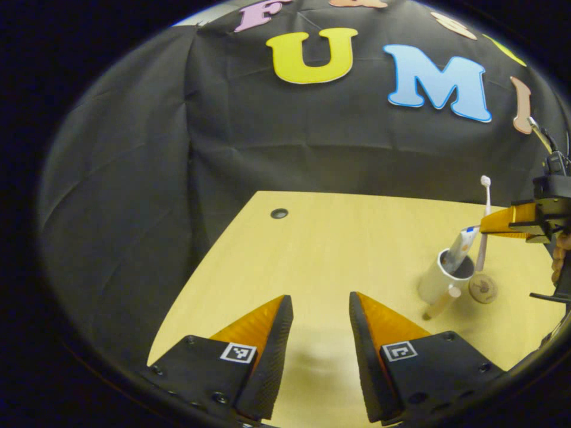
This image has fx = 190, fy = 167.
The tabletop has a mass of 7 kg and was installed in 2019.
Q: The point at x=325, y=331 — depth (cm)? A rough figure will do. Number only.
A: 27
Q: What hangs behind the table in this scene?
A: A dark cloth decorated with large letters hangs behind the table.
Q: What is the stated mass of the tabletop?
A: 7 kg
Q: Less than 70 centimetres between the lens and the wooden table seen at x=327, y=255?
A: Yes.
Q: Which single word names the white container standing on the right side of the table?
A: Cup
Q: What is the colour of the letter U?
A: The letter U is yellow.
